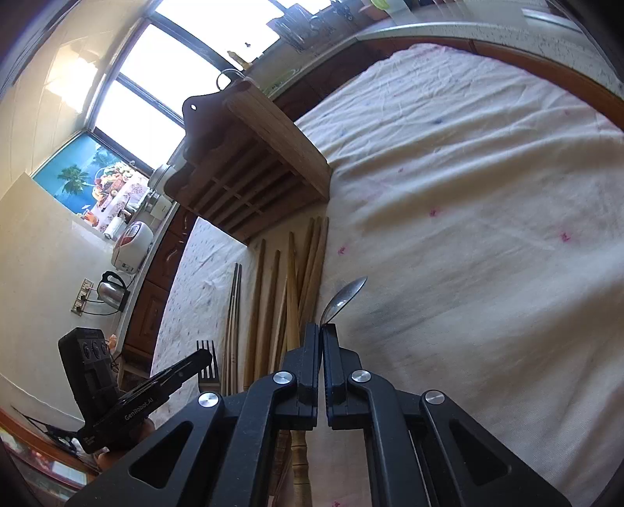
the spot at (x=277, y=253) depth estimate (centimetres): 23.7
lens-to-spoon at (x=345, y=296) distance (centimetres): 13.8
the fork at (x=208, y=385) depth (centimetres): 19.9
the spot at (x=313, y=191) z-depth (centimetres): 22.2
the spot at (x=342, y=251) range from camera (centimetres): 18.1
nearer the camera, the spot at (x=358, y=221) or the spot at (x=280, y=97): spot at (x=358, y=221)
